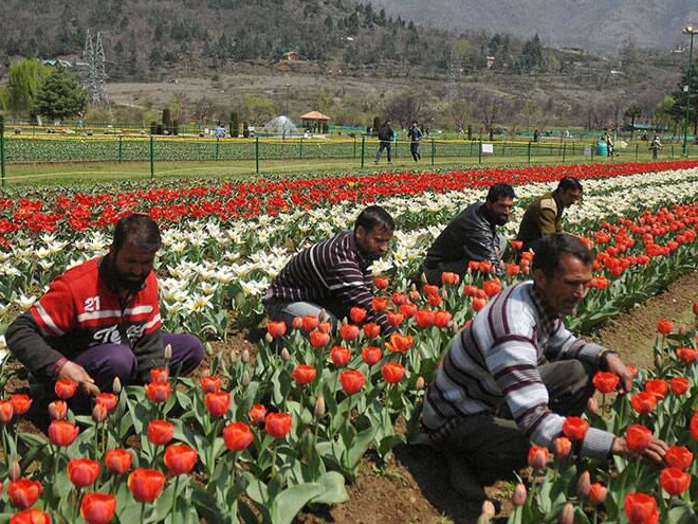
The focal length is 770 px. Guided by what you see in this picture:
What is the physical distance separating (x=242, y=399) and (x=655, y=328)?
443cm

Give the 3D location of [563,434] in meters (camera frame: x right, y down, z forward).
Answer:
(0.87, 0.70, 3.11)

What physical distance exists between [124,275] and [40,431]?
0.93 meters

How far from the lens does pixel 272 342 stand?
528 cm

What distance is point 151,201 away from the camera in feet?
37.3

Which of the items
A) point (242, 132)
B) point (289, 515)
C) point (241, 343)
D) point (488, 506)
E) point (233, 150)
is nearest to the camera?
point (488, 506)

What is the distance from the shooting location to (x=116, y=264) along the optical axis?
3.84 m

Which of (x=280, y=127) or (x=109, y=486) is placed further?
(x=280, y=127)

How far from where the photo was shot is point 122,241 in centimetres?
373

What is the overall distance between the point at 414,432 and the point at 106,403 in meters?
1.58

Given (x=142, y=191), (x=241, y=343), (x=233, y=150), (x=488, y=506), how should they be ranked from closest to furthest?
1. (x=488, y=506)
2. (x=241, y=343)
3. (x=142, y=191)
4. (x=233, y=150)

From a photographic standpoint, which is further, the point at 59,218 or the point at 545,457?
the point at 59,218

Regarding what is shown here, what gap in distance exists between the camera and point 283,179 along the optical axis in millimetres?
16913

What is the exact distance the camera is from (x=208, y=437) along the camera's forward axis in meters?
3.53

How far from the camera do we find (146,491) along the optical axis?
7.73 ft

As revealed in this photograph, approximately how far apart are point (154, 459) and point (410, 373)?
5.44 ft

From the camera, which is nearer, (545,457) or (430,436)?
(545,457)

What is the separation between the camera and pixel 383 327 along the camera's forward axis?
482 centimetres

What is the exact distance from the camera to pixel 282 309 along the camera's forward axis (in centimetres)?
526

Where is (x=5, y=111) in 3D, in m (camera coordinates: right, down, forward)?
(-33.74, -14.77, 76.03)

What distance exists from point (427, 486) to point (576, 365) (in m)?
0.95

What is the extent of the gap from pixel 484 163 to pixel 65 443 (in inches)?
1117

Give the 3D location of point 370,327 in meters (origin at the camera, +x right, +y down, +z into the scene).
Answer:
(0.12, 0.36, 4.24)
